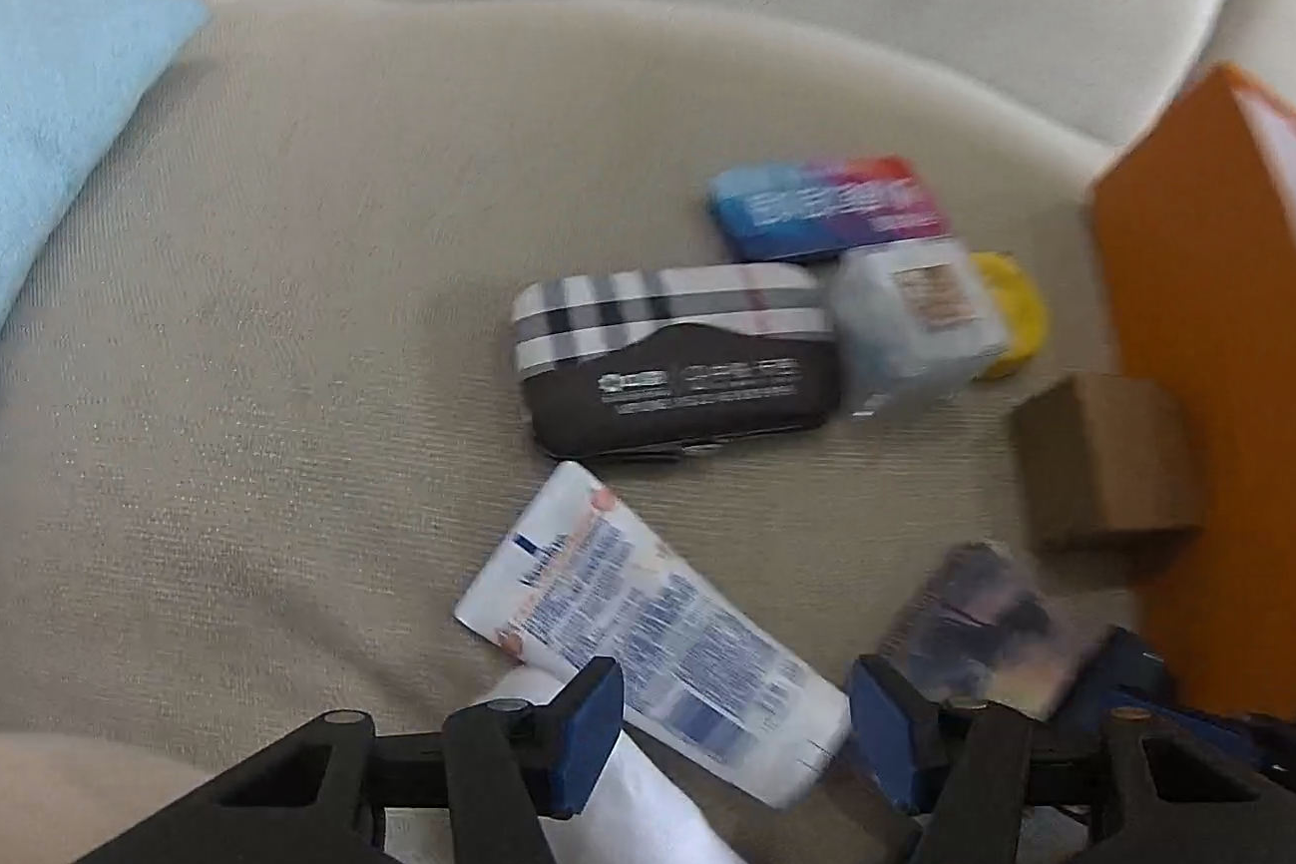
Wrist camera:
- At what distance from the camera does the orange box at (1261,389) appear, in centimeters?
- ~22.0 cm
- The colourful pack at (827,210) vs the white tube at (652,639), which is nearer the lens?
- The white tube
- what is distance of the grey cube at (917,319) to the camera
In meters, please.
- ~0.221 m
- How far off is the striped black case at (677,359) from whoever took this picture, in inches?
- ~8.6 in
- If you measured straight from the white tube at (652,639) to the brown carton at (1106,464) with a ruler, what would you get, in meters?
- ~0.160 m
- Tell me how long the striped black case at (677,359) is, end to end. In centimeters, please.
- ~10.5 cm
